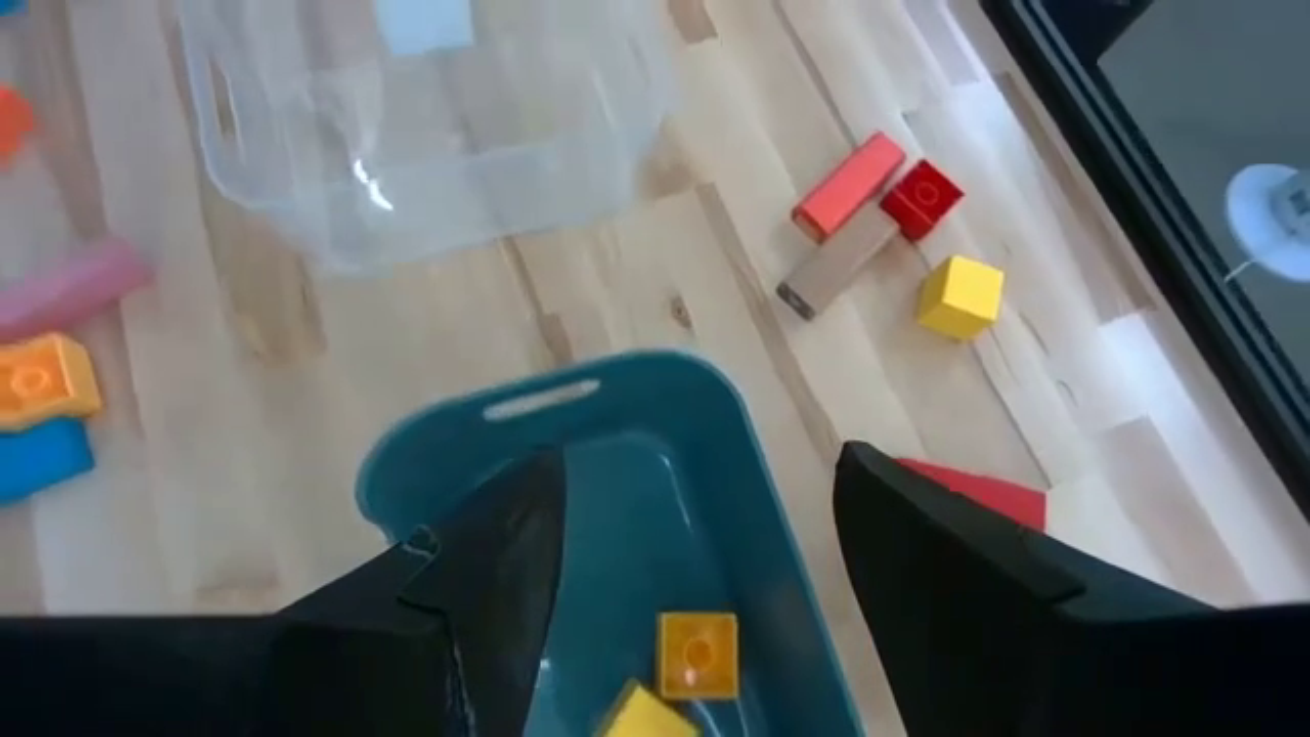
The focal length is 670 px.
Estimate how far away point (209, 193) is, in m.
0.343
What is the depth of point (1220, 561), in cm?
34.0
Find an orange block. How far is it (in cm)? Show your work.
Position in the image: (696, 654)
Endpoints: (658, 657), (737, 657)
Size in the image = 737 - 658 = 79 px
Real size ≈ 3.3 cm
Distance = focal length * real size / size in the image = 670 * 3.3 / 79 = 28.0 cm
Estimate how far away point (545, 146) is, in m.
0.281
